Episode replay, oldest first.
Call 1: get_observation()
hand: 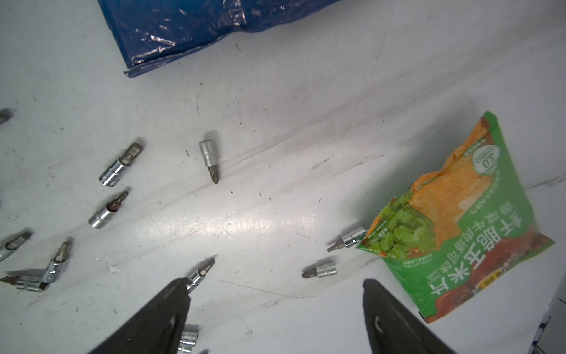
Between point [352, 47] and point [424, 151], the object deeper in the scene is point [424, 151].
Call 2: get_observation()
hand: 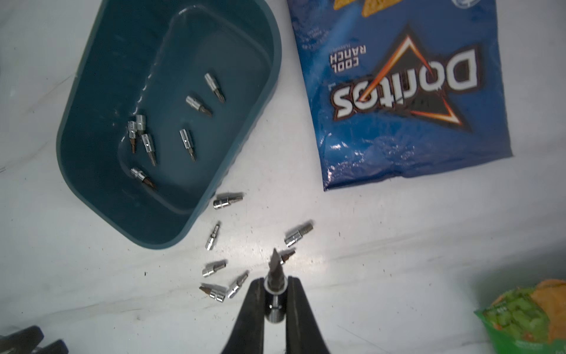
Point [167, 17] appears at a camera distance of 22 cm.
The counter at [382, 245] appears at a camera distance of 23 cm.
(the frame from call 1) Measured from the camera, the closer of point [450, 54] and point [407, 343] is point [407, 343].
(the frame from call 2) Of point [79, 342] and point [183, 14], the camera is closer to point [183, 14].
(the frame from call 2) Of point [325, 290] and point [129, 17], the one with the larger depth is point [325, 290].
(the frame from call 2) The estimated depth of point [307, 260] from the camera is 25 cm.
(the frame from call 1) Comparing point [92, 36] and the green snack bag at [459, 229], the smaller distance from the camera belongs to point [92, 36].
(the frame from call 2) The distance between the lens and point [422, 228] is 22 cm.
